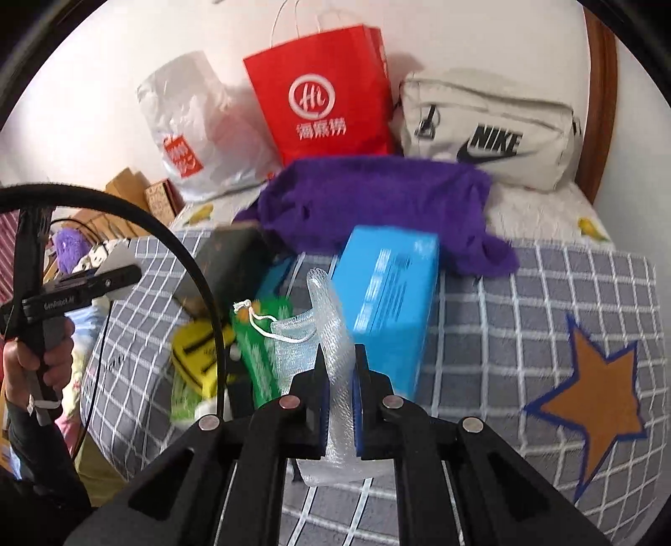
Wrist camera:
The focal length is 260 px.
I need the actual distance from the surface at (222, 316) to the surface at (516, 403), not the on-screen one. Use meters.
0.299 meters
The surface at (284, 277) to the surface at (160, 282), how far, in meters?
0.254 meters
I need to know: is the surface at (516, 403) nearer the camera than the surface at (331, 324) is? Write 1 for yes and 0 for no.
0
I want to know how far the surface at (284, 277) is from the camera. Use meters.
0.315 meters
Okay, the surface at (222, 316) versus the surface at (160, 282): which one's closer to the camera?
the surface at (222, 316)
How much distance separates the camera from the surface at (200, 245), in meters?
0.389 meters
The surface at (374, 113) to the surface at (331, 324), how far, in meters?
0.397 meters
